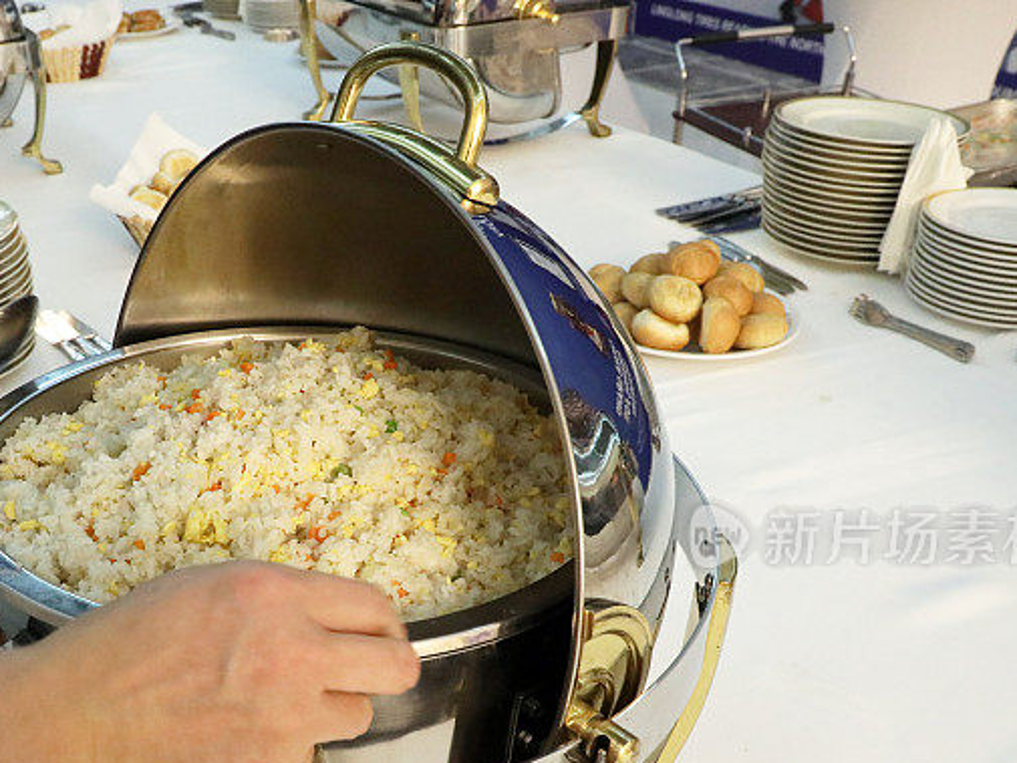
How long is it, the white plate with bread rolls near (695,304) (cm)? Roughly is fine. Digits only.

19

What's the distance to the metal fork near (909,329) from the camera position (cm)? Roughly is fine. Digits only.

132

